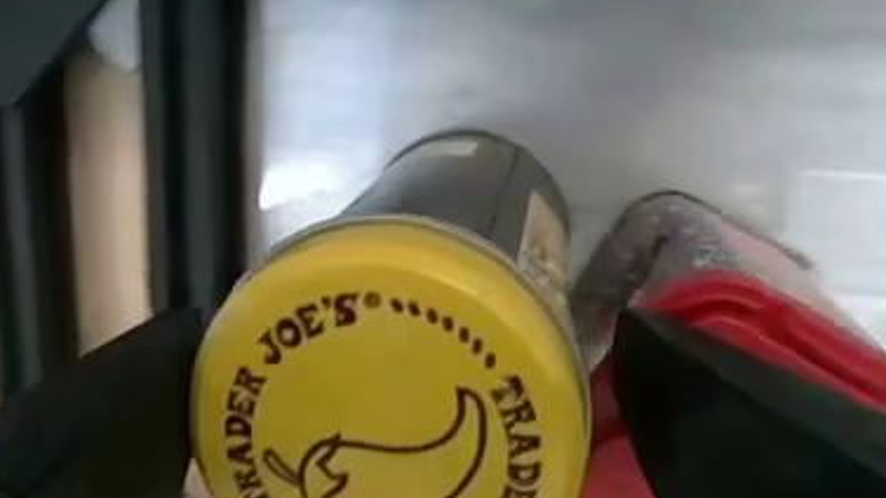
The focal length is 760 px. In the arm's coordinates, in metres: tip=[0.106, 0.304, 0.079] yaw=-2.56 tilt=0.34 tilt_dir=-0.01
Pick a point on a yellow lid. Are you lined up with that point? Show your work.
Yellow lid: at (388, 381)
Spot straight below the gripper: (420, 343)
Error right in the picture ~ 0.001 m
Error up in the picture ~ 0.004 m
Picture right, in the arm's axes = (cos(yaw), sin(yaw)) = (cos(-2.56), sin(-2.56)) = (-0.836, -0.549)
Picture up, in the arm's axes = (-sin(yaw), cos(yaw)) = (0.549, -0.836)
Move = error right * picture right + error up * picture up = 0.001 * (-0.836, -0.549) + 0.004 * (0.549, -0.836) = (0.001, -0.004) m
Goal = tip + move = (0.106, 0.304) + (0.001, -0.004) = (0.107, 0.300) m
Length of the move = sqrt(0.001**2 + (-0.004)**2) = 0.004 m
Lined up (within 0.02 m)? 0.004 < 0.02, so yes
